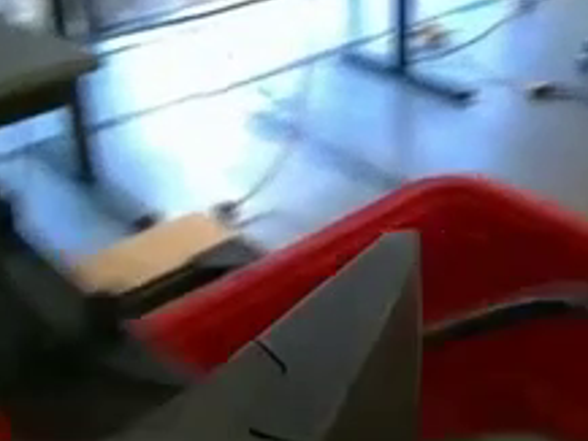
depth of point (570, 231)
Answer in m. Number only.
0.536
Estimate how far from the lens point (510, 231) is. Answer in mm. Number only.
563
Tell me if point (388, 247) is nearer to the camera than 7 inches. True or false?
True
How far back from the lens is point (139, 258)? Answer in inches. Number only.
38.2
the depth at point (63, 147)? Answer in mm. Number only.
2920
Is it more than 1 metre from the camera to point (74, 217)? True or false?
True
